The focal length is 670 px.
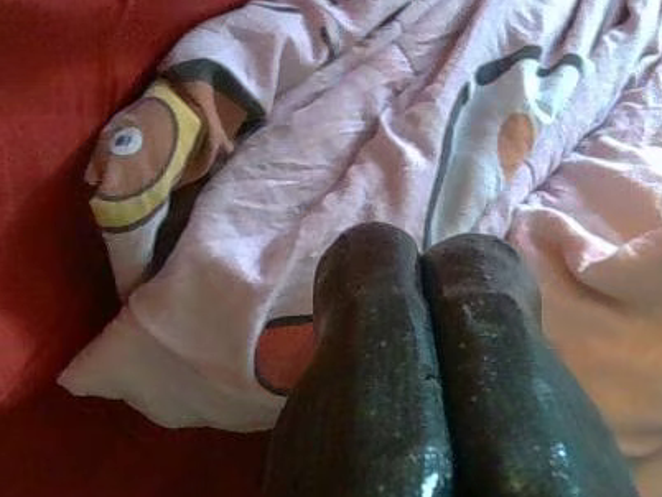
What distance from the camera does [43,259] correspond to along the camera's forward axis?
270 mm

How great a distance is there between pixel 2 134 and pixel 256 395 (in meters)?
0.157

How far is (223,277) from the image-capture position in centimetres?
27.9

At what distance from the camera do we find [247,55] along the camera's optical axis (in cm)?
29.3

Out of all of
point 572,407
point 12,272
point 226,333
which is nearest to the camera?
point 572,407

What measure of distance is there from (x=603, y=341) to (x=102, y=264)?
21.6 centimetres

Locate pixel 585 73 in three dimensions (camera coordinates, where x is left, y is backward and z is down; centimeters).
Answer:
(-13.7, -34.8, -9.5)

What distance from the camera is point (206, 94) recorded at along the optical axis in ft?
0.910

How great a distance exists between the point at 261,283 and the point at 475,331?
217 millimetres

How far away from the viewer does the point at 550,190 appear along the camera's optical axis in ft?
1.157

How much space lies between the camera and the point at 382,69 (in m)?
0.318

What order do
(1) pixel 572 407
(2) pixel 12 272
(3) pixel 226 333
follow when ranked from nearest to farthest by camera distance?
(1) pixel 572 407
(2) pixel 12 272
(3) pixel 226 333

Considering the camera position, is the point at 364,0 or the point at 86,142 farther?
the point at 364,0

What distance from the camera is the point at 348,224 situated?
0.946 feet

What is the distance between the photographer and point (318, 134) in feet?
0.991

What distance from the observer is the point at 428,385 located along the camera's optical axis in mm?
63

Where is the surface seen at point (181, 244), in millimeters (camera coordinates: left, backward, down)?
(62, -280, -2)

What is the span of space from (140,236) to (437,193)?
131mm

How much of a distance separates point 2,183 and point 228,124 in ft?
0.314

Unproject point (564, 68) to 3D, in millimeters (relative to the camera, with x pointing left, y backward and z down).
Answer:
(-122, -340, -95)

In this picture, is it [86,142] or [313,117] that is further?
[313,117]

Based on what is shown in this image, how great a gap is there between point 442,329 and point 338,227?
21.8 centimetres

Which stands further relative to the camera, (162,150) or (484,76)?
(484,76)
